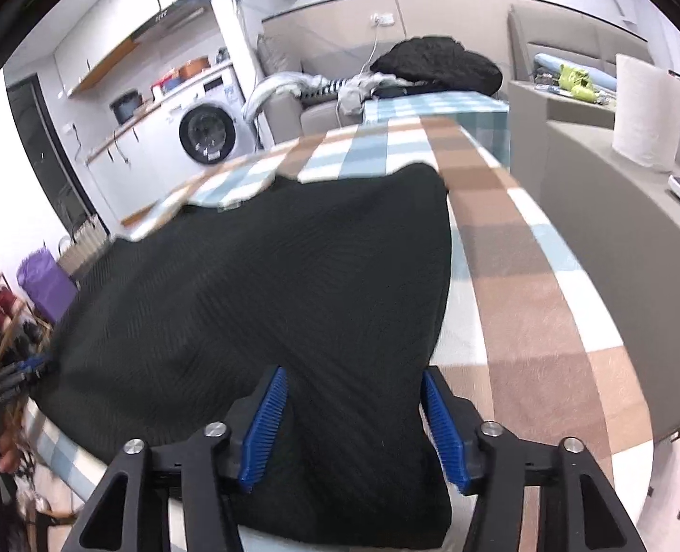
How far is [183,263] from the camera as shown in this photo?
26.7cm

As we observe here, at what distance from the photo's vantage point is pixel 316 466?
0.361 feet

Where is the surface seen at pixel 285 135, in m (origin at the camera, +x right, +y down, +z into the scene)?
(-0.345, -0.888, 1.675)

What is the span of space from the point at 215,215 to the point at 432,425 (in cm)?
33.5

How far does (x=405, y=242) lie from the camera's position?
20.3 centimetres

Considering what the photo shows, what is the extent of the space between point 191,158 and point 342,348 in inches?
91.03

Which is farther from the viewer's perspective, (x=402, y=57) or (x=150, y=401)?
(x=402, y=57)

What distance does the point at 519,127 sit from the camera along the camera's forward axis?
2.435 ft

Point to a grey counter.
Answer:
[625,239]

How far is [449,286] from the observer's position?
173mm

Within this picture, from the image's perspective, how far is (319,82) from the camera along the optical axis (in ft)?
5.234

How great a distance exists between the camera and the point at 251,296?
193 millimetres

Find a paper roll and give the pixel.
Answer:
[644, 111]

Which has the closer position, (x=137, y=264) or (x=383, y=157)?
(x=137, y=264)

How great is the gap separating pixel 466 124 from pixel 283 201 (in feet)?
3.248

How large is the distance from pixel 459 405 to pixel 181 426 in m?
0.152

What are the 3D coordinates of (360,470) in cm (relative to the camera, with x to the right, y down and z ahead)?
(0.8, 8.2, 10.4)

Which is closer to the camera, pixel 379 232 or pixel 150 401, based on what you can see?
pixel 150 401

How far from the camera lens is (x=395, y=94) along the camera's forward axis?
1351 mm
